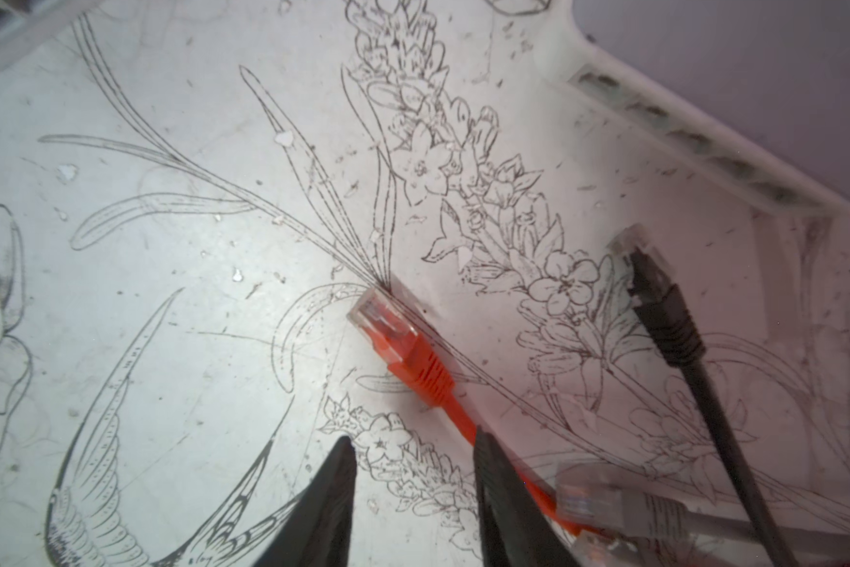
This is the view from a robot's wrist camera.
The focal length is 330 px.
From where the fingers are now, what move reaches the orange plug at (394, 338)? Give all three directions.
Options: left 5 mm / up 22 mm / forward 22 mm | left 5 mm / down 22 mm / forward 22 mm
left 5 mm / up 22 mm / forward 22 mm
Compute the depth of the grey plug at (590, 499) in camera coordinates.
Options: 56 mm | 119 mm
119 mm
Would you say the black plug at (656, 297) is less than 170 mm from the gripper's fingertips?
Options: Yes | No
Yes
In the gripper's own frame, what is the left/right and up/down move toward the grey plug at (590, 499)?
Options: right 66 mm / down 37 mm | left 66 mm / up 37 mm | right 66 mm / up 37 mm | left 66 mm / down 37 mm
right 66 mm / down 37 mm
